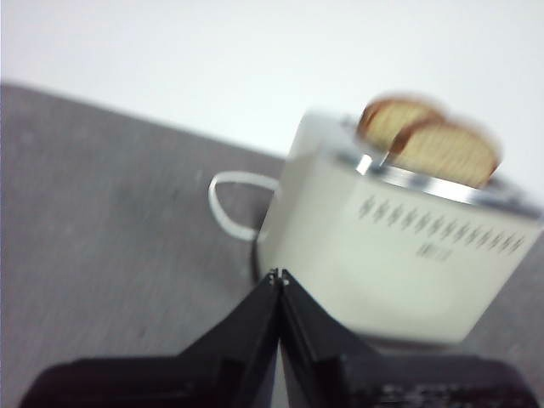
Is the gripper currently to the right of the toaster, so that it must move left?
No.

Is the bread right of the gripper or left of it? Reply in plain English.
With respect to the fingers, the bread is located on the right.

Determine if the end effector, advanced 300 mm along its pointing direction, would still be short of the toaster.
No.

How far is the bread in front of your fingers, counting only the gripper's forward direction? A rough figure will do. Reply in plain English.
For the fingertips to be even with the bread, the arm must advance 210 mm.

